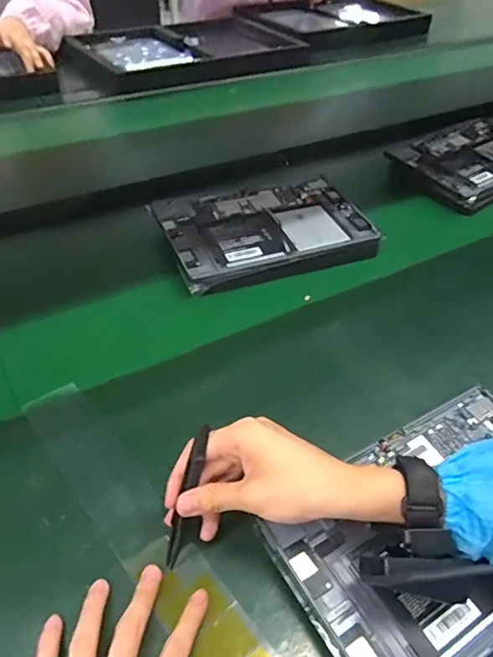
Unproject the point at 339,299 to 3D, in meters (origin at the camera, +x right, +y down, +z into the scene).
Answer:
(0.107, -0.030, 0.576)

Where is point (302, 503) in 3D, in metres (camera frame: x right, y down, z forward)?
(0.039, 0.119, 0.332)

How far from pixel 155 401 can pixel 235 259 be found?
0.21 metres

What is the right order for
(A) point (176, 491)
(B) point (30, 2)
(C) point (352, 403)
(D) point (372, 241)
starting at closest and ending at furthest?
(A) point (176, 491)
(C) point (352, 403)
(D) point (372, 241)
(B) point (30, 2)

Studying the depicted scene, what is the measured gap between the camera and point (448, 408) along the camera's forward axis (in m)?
0.45

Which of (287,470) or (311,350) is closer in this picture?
(287,470)

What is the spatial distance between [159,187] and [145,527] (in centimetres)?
50.6

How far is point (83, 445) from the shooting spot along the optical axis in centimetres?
43.8

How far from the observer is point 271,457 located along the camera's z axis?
0.34 metres

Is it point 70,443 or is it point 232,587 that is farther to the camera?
point 70,443

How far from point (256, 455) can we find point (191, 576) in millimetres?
109

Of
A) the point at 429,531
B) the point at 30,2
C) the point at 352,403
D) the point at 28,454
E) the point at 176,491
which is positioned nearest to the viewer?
the point at 429,531

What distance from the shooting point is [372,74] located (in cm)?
131.5

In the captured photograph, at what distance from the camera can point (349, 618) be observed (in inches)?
12.68

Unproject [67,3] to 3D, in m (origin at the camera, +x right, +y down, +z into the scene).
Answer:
(-0.359, -0.654, 1.149)

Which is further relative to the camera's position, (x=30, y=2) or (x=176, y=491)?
(x=30, y=2)

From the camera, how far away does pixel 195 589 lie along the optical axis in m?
0.36

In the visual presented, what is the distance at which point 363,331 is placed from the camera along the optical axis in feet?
1.80

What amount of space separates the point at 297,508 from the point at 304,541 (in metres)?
0.05

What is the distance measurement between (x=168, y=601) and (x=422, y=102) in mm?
1368

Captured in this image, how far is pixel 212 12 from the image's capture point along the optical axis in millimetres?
1383

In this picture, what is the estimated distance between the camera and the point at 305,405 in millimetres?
490

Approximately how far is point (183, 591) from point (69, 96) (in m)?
1.10
